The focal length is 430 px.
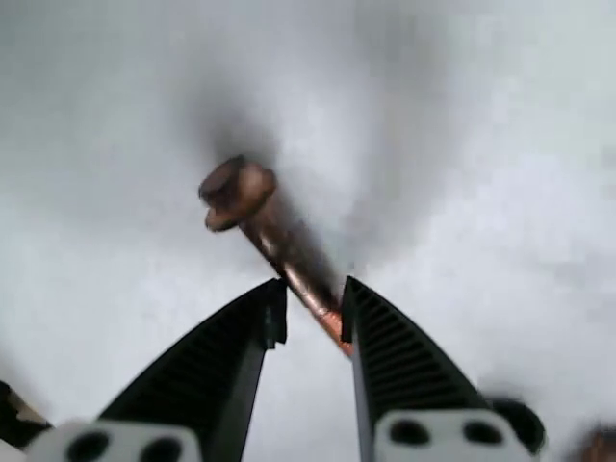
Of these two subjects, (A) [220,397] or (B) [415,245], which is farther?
(B) [415,245]

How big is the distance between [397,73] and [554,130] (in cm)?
3.6

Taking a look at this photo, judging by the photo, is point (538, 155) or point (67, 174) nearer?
point (538, 155)

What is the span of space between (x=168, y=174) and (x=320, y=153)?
0.146 feet

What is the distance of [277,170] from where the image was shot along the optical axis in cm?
11.4

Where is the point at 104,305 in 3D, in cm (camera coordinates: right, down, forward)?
(-7.7, 2.8, 16.4)

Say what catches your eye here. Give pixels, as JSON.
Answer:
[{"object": "copper bolt", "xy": [252, 206]}]

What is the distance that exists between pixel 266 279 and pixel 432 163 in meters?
0.063

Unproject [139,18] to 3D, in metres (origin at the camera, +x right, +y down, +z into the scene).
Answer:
(-0.039, -0.049, 0.100)

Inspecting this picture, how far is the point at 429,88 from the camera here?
94 millimetres

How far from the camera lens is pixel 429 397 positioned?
8.5 cm

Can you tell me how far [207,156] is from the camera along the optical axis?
0.381 feet

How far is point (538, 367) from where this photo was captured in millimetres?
131

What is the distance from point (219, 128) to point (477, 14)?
2.49 inches

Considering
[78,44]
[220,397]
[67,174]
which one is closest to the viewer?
[220,397]

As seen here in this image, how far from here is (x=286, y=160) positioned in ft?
0.365

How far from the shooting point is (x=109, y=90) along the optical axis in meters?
0.112

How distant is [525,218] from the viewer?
10.5 cm
